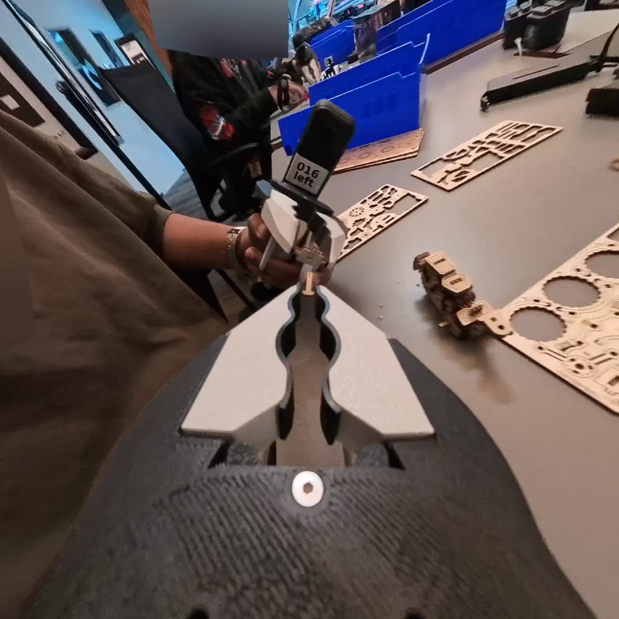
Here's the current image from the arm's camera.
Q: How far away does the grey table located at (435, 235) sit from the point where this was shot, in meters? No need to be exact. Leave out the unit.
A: 0.31
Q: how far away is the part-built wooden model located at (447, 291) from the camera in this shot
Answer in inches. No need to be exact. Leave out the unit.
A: 8
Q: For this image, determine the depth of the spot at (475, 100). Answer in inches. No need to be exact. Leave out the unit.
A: 20
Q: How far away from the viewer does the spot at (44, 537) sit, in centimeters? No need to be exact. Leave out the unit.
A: 15
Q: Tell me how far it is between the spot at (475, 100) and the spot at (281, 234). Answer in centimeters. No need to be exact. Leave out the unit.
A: 58
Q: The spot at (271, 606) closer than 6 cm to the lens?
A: yes
